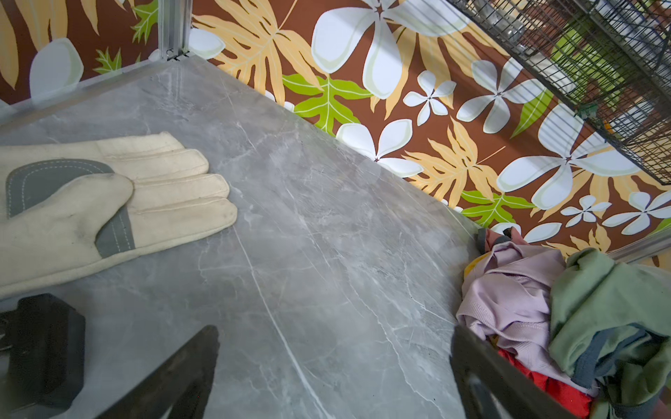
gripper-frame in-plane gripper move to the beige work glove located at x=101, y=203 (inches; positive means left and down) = [+8, +0]
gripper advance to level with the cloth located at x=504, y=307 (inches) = 7
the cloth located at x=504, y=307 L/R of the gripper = right
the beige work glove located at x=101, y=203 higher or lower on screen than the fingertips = higher
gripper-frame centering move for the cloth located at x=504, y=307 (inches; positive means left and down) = [-9, +7]
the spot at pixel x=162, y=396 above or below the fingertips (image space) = below
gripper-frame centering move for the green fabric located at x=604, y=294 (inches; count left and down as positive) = [-14, +6]
